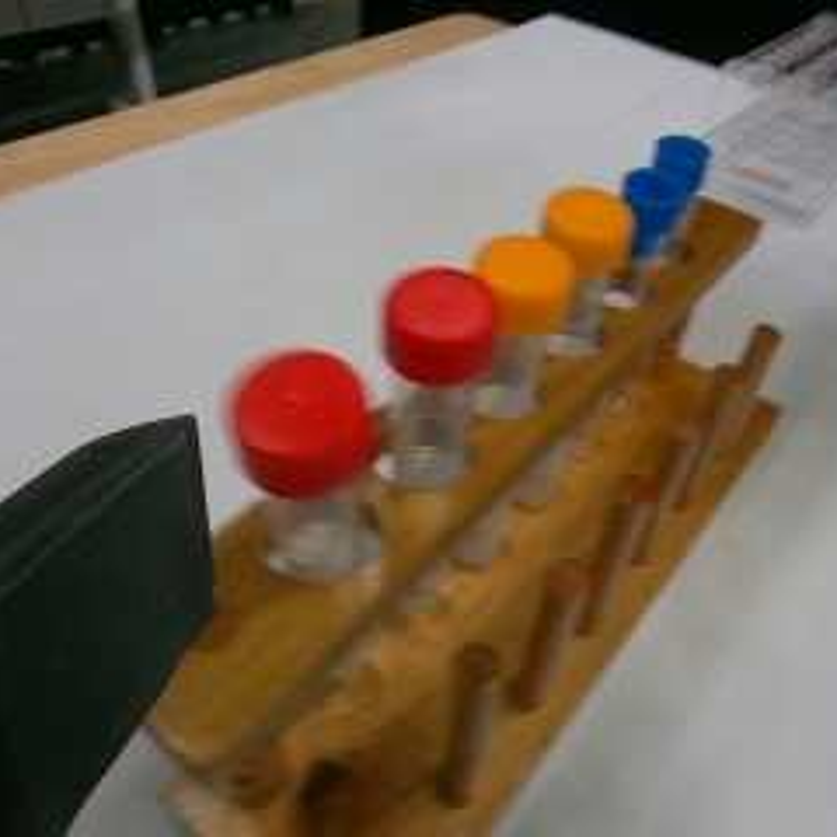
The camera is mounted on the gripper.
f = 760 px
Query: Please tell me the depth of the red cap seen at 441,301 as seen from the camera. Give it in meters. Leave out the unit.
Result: 0.132
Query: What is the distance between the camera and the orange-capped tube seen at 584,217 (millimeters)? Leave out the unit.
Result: 172
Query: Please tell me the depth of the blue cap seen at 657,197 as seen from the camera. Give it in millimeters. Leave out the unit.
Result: 200
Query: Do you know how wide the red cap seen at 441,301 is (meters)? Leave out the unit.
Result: 0.019
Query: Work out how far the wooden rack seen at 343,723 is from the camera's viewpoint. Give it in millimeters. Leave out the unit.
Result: 194
